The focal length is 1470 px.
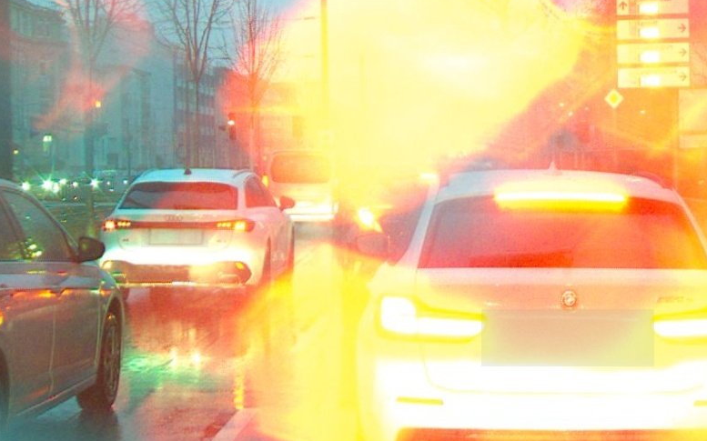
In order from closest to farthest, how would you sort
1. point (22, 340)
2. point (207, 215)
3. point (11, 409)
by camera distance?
point (11, 409)
point (22, 340)
point (207, 215)

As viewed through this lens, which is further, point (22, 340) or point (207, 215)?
point (207, 215)

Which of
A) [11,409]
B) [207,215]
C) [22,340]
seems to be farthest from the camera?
[207,215]

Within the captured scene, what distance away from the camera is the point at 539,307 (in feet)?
20.0

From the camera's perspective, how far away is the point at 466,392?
6.08 metres

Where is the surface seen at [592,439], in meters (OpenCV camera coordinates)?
(0.99, 0.86, 6.04)

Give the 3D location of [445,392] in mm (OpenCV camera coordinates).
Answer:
(381, 677, 6091)

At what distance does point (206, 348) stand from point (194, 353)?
0.44 ft

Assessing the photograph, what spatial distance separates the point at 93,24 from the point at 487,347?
19.3 meters

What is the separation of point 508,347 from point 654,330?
615mm

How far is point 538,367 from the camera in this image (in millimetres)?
6091

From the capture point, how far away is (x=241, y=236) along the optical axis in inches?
626

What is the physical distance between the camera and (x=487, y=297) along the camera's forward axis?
6.08m

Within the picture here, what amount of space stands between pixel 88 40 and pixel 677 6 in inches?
645

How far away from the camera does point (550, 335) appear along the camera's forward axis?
6096 mm

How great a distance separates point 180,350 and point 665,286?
10302 mm

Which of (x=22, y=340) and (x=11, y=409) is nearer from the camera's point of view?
(x=11, y=409)

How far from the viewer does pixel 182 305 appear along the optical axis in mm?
15835

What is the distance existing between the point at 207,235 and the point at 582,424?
10.1 m

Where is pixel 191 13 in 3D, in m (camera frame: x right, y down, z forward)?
(-3.73, -4.59, 34.45)

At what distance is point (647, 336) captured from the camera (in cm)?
609

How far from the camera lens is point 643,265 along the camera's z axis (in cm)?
607
